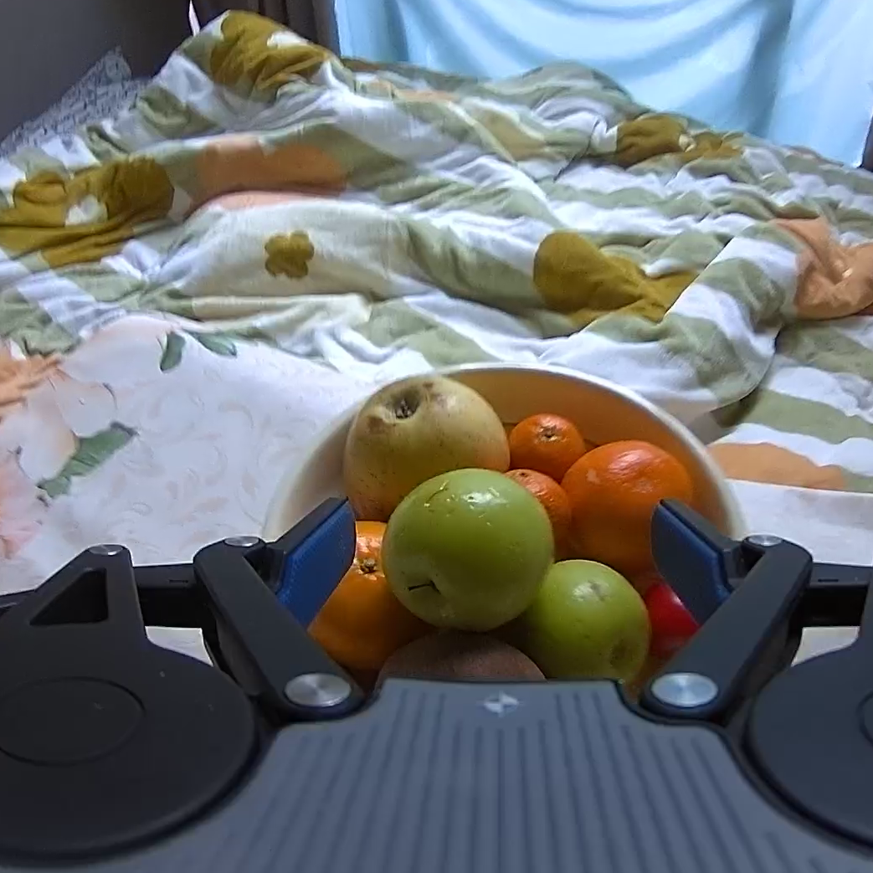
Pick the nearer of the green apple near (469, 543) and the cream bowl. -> The green apple.
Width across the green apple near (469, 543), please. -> 2.0 inches.
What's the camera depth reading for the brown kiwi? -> 6.8 inches.
